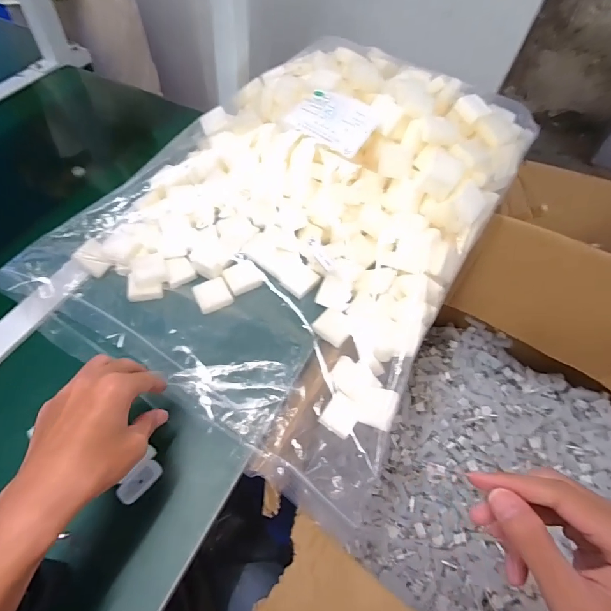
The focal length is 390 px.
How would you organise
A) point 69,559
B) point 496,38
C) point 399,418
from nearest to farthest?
point 69,559 → point 399,418 → point 496,38

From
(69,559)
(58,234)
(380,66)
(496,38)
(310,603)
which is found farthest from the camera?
(496,38)

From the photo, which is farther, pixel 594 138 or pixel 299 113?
pixel 594 138

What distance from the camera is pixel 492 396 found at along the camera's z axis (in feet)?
2.373

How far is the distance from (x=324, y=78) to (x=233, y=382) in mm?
421

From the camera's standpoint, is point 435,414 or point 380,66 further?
point 435,414

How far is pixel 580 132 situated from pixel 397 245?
1.952 meters

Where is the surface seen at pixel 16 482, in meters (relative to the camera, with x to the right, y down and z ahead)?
(-0.192, 0.117, 0.245)

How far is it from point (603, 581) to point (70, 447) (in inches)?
13.10

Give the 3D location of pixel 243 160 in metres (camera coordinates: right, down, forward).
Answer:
(-0.085, -0.195, 0.524)

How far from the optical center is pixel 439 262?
0.472 metres

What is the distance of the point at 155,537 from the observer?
354 millimetres

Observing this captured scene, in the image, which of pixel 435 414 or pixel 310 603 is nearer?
pixel 310 603

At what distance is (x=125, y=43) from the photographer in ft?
3.732

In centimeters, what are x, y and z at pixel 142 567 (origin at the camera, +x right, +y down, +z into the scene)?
(-14.8, 23.8, 34.1)

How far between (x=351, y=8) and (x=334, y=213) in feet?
2.723

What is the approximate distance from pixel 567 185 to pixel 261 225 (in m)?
0.984

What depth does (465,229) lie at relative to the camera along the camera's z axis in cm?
48.3

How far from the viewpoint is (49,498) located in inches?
9.13

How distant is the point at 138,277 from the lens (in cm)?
46.8

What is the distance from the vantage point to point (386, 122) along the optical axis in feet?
1.677

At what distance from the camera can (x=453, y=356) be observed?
767 millimetres

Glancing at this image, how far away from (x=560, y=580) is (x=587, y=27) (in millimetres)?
2226
